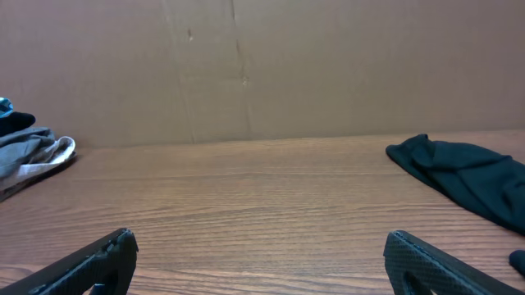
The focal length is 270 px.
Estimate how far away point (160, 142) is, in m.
0.686
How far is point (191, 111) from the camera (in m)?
0.642
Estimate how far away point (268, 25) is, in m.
0.554
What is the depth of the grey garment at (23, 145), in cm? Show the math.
Physical size ≈ 6.9 cm
Edge pixels: (18, 131), (29, 163)
Size in the image = √((29 - 18)² + (163 - 131)²) = 34 px
Depth = focal length · physical size / size in the image = 270 · 6.9 / 34 = 54.8 cm
